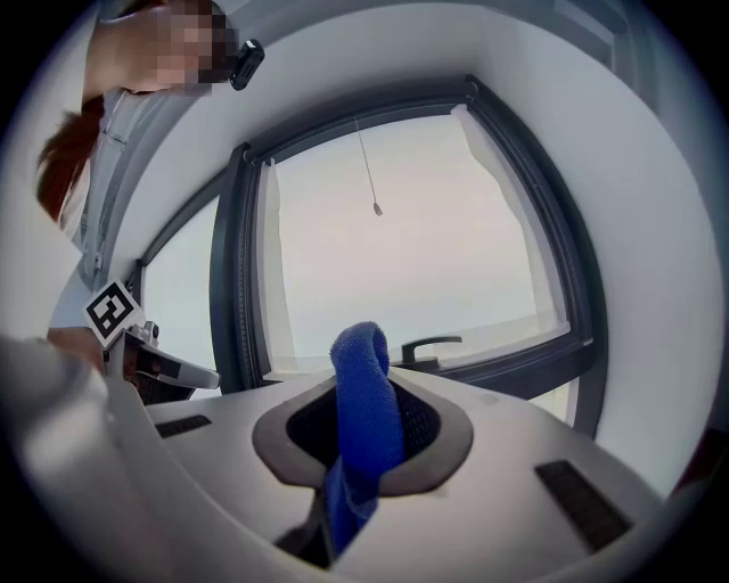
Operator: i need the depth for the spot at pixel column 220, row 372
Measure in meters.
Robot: Roughly 0.359 m.
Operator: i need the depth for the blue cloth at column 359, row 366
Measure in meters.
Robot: Roughly 0.074 m.
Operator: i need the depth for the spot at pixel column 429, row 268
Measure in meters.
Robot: Roughly 0.373 m.
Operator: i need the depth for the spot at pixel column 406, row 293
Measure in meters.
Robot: Roughly 0.381 m.
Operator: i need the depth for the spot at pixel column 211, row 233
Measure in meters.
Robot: Roughly 0.559 m.
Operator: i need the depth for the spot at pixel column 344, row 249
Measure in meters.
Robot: Roughly 0.429 m.
